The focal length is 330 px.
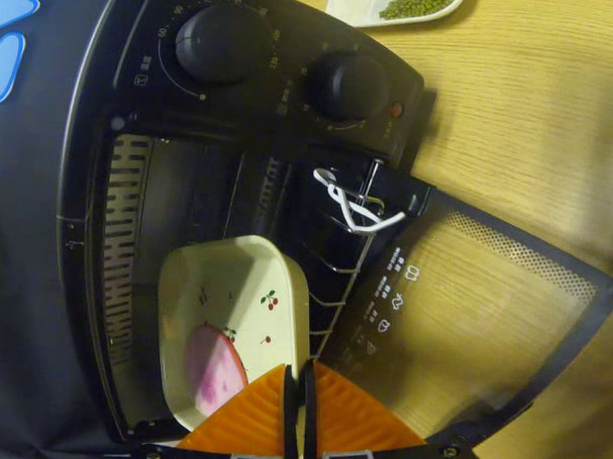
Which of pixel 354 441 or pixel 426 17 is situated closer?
pixel 354 441

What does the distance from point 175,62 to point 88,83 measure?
33 mm

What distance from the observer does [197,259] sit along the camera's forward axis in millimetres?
204

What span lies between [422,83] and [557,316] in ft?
0.525

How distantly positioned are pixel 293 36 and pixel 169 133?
6.9cm

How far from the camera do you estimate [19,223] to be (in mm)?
347

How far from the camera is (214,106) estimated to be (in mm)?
114

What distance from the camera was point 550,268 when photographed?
0.121 metres

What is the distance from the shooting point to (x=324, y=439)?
0.080 meters

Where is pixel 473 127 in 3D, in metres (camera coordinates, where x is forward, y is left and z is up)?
(0.164, -0.098, 0.068)

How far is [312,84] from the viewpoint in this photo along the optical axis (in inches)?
5.09

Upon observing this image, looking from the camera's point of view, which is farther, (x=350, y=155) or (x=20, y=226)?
(x=20, y=226)

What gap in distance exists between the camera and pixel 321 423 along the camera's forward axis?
90 mm

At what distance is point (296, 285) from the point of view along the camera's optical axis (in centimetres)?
14.2

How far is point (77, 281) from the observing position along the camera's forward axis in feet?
0.378

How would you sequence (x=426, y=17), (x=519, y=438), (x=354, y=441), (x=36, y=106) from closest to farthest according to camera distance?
(x=354, y=441) → (x=519, y=438) → (x=426, y=17) → (x=36, y=106)

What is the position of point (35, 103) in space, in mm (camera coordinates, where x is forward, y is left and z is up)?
(293, 367, 199)

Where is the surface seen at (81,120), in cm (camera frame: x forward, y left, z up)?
(8.9, 7.9, 4.5)

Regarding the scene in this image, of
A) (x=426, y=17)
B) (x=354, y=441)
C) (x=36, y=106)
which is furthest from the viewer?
(x=36, y=106)

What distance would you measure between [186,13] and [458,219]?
6.74 inches

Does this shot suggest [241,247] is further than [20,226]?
No

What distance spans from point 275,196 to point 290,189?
0.049ft

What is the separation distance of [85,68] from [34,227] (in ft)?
1.456
